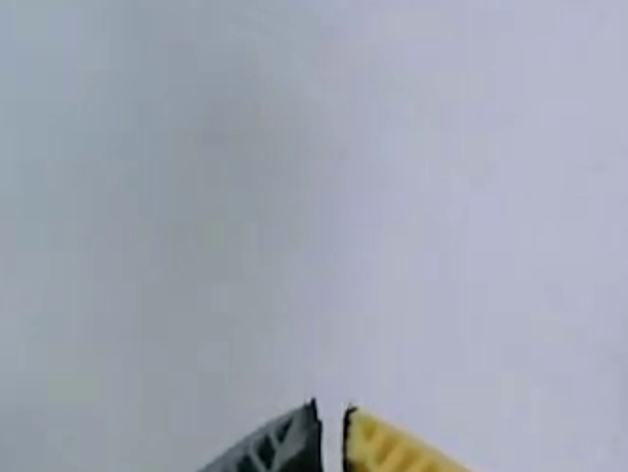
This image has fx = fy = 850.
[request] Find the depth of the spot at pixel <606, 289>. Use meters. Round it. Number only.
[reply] 0.25
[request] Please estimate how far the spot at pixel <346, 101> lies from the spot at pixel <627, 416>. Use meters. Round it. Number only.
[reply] 0.13
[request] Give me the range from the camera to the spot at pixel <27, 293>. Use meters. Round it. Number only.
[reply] 0.28
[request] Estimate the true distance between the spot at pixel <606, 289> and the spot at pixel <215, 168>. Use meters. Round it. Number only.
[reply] 0.13
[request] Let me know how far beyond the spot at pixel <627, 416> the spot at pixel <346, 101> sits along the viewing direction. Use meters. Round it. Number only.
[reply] 0.05
